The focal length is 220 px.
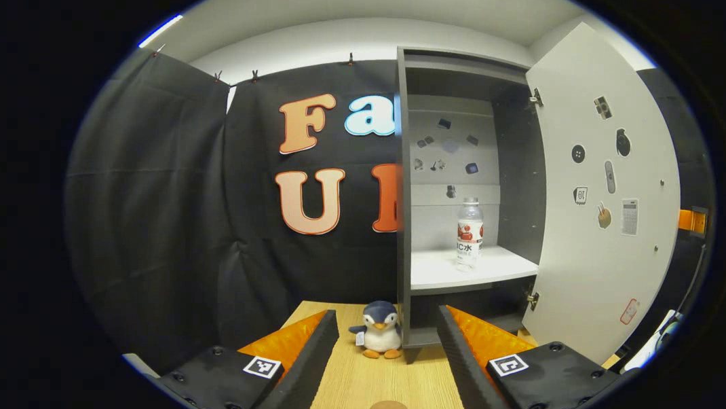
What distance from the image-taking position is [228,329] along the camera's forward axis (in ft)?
2.218

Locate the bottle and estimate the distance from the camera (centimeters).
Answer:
(469, 234), 45.8 centimeters

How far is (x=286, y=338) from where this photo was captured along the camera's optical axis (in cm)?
10.0

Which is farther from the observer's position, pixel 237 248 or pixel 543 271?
pixel 237 248

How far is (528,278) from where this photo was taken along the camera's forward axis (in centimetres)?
43.4

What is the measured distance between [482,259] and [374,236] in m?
0.468

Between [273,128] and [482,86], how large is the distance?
0.925m

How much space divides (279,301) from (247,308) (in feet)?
0.678

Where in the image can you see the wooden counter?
(387, 380)

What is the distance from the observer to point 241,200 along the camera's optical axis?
0.925 m

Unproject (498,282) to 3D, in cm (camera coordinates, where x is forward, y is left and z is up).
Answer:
(61.0, -46.4, -31.0)

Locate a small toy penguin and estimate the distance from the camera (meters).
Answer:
(380, 321), 0.497 meters

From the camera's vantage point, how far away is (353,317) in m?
0.788

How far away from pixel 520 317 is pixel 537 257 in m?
0.220

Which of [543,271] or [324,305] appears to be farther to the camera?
[324,305]

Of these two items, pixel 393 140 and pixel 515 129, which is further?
pixel 393 140

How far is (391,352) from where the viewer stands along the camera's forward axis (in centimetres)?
52.1

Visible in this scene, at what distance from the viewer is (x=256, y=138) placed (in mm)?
972

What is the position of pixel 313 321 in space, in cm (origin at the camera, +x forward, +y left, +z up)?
(12.6, 3.6, -8.8)

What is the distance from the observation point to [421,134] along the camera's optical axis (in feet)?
2.329

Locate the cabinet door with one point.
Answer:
(597,210)

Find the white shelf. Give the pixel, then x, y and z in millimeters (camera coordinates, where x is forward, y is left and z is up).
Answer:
(441, 270), at (484, -187, -180)
